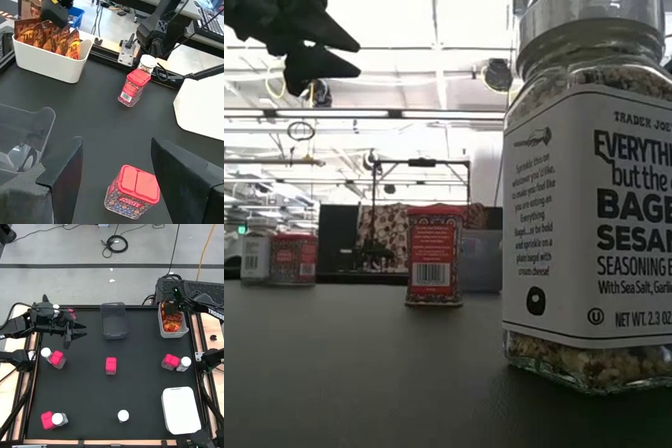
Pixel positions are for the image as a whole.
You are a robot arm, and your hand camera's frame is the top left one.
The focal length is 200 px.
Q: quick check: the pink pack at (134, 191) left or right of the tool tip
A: right
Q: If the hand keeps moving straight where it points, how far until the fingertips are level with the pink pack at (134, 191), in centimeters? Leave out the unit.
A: 14.5
